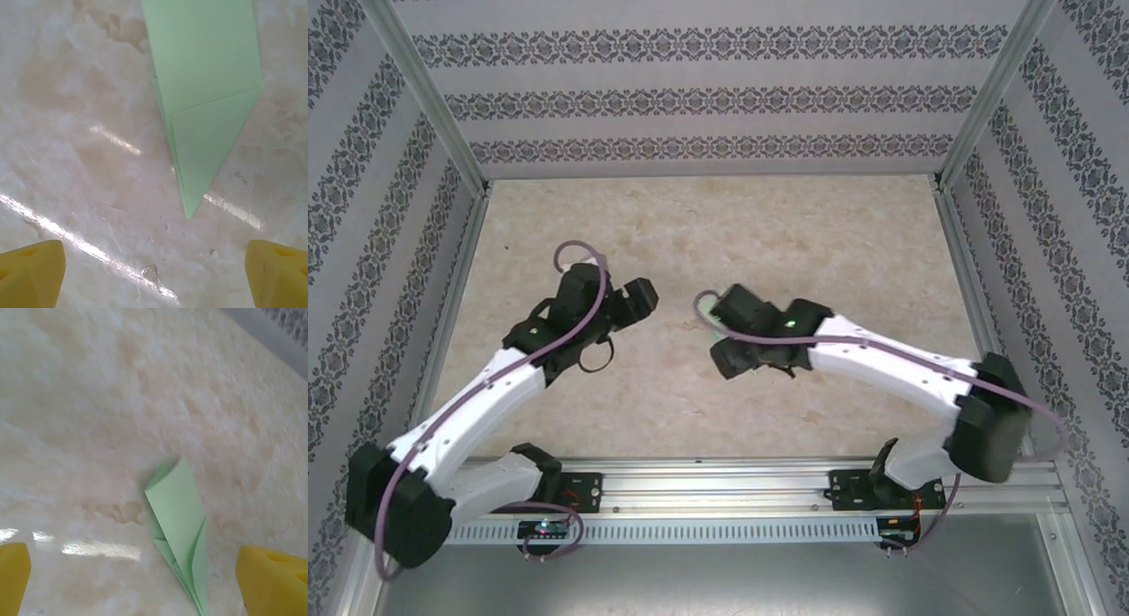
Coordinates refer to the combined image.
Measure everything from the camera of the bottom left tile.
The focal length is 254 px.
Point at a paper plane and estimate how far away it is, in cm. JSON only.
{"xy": [181, 523], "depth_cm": 32.6}
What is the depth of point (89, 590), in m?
0.25
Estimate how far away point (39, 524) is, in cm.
23.5
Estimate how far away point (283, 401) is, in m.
0.55
